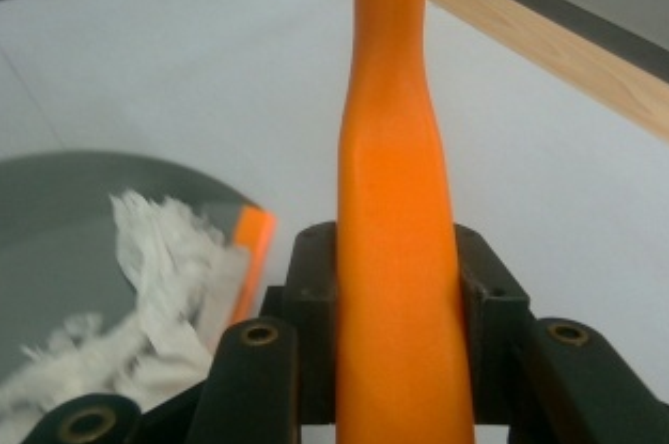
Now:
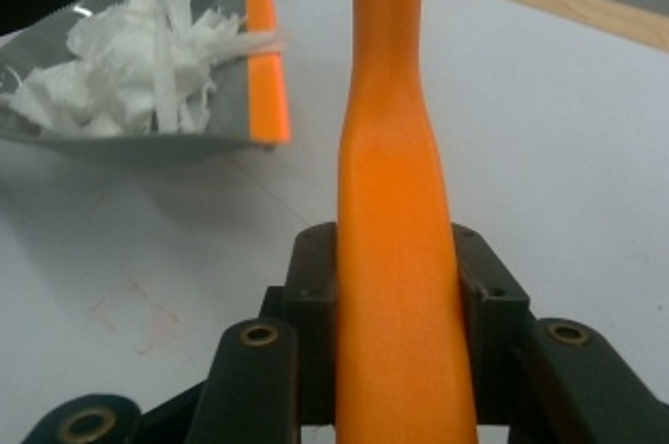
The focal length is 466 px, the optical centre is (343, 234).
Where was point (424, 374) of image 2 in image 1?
moved
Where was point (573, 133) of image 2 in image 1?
[648, 330]
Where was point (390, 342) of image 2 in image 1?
moved
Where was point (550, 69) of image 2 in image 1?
[615, 206]
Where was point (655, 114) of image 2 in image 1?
out of view
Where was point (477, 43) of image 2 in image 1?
[521, 146]
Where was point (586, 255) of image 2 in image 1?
out of view
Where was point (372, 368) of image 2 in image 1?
moved
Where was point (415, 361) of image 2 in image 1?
moved
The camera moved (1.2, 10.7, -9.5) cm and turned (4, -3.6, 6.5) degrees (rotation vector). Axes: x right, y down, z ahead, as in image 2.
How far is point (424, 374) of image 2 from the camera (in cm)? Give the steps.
In image 1: it moved, so can't triangulate
Estimated depth: about 7.5 cm
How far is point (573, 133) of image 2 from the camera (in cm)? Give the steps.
In image 1: (648, 330)
Lens distortion: small
Without the rotation = (648, 330) rotated by (-4, 3.6, -6.5) degrees = (708, 330)
Shift in y = 330 - 133 = 197 px
Pixels from centre = 330 - 234 = 96 px
Depth = (focal length * move down - pixels from centre * move ahead) / shift = (466 * 10.7 - 96 * (-9.5)) / 197 = (4986.2 - (-912)) / 197 = 5898.2 / 197 = 29.9 cm
